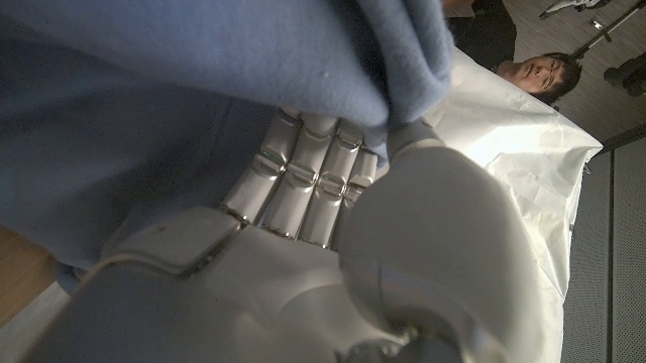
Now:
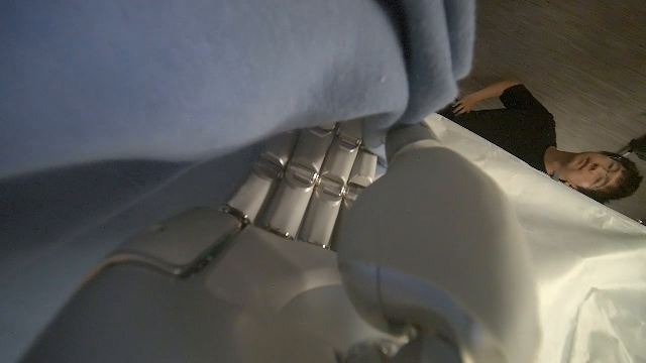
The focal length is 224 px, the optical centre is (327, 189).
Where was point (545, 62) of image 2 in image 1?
out of view
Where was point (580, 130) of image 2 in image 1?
[534, 41]
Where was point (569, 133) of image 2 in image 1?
[524, 46]
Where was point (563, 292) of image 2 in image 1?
[476, 153]
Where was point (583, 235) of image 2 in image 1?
[502, 113]
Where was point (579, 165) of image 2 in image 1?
[526, 72]
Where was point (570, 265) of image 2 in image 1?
[485, 132]
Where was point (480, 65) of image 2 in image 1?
out of view
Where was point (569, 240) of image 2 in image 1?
[489, 115]
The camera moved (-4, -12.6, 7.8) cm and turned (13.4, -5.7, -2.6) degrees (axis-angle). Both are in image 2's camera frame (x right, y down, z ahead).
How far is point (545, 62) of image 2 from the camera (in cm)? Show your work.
Match in image 1: out of view, so can't triangulate
Depth ~ 115.8 cm
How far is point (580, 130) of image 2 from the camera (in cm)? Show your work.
Match in image 1: (534, 41)
Lens distortion: small, but non-square pixels can throw off triangulation
Depth ~ 123.2 cm
